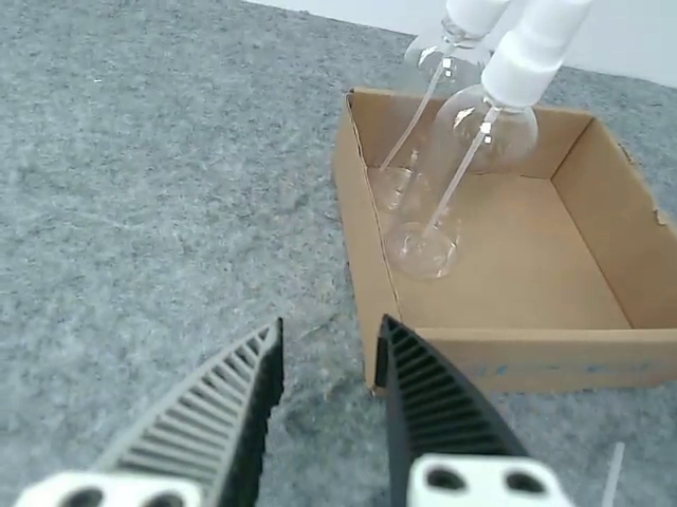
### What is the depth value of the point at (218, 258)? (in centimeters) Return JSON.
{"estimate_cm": 23.5}

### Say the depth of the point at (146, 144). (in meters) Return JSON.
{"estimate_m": 0.275}

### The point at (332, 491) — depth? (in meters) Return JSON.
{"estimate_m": 0.180}

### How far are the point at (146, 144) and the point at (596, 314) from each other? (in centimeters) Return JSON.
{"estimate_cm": 26.8}

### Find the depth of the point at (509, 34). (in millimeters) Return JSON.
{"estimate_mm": 162}

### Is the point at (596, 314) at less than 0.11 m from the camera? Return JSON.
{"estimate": false}

